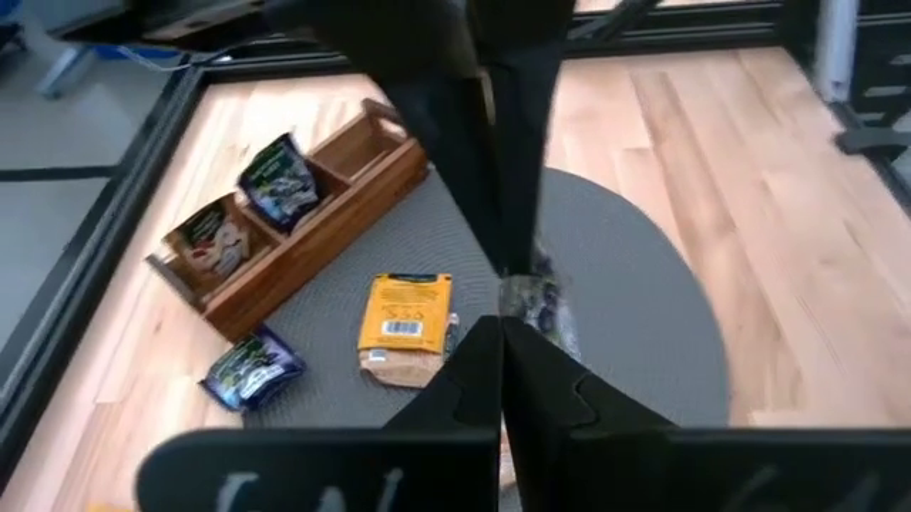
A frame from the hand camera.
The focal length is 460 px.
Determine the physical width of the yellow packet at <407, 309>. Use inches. 2.7 in
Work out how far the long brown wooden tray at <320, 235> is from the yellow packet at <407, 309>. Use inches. 3.8 in
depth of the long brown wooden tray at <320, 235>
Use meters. 0.388 m
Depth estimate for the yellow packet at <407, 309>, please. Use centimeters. 37.1 cm
